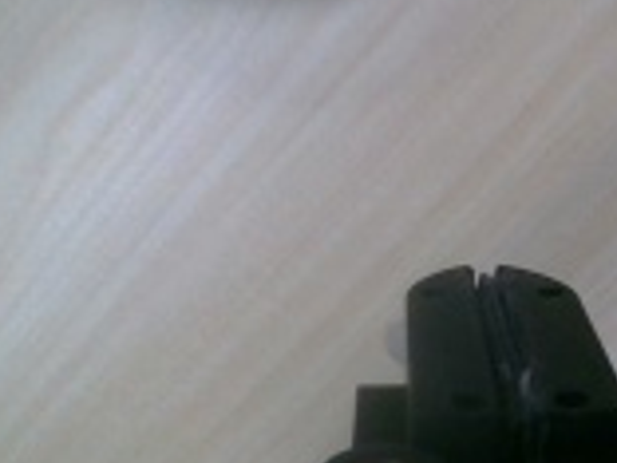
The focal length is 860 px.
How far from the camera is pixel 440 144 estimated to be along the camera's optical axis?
0.26 m

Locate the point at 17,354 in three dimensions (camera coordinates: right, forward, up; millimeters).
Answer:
(-87, 268, -37)

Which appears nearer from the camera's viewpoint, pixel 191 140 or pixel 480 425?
pixel 480 425

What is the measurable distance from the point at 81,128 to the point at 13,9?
37 millimetres

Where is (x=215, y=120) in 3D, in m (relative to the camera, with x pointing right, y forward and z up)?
(-0.026, 0.258, 0.032)

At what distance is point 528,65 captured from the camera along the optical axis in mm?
254

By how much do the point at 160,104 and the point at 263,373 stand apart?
0.09 m

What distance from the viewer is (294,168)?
0.26 m

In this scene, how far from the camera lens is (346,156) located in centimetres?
25.8

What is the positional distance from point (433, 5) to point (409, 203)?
0.06 metres

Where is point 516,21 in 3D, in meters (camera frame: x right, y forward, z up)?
(0.062, 0.252, 0.062)

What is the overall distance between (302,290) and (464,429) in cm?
18.6

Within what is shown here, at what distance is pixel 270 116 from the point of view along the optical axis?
25.8 cm

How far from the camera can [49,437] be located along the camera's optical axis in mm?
271

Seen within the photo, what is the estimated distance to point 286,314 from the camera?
26.4 cm

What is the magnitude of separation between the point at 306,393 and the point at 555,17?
0.447 feet

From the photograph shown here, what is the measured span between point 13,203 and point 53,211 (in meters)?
0.01

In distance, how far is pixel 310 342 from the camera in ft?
0.87

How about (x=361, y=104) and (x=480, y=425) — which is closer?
(x=480, y=425)

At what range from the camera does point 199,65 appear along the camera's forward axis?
0.26 m

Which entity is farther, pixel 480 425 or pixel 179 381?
pixel 179 381
